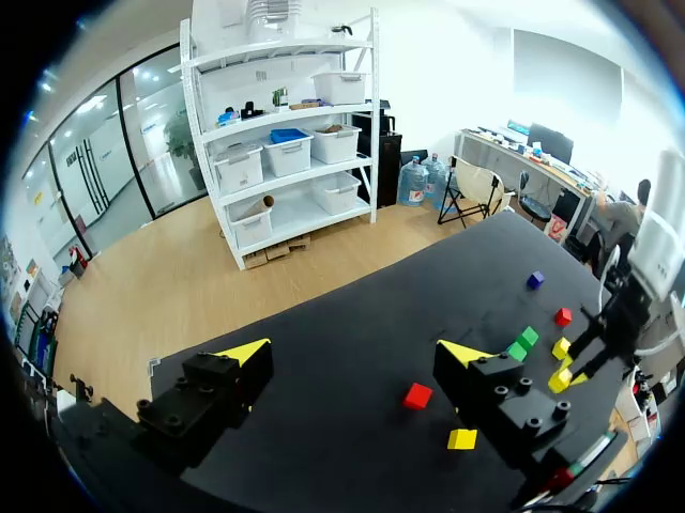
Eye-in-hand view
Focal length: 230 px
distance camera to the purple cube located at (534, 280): 1.3 feet
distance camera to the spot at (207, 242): 5.6 feet
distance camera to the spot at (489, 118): 6.8 feet
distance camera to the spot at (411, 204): 6.7 feet
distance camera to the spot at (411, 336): 1.2 feet
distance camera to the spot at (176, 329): 3.5 feet
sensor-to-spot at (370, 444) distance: 0.8 feet
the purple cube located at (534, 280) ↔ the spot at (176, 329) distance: 5.8 feet
